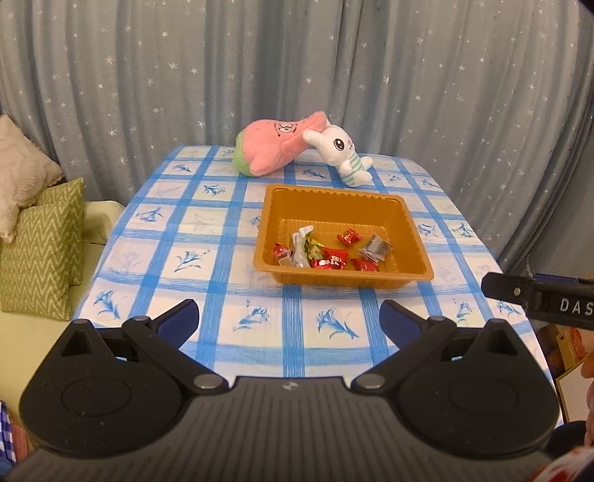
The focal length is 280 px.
Taking depth into account, what's the distance between the surface at [62, 339] and the checked tablecloth at [208, 237]? Round it. -> 44 cm
Which is the more distant of the surface at [284, 336] and the checked tablecloth at [208, 237]? -> The checked tablecloth at [208, 237]
Please give distance of the surface at [272, 231] from the surface at [284, 336]. Round it. -> 18 cm
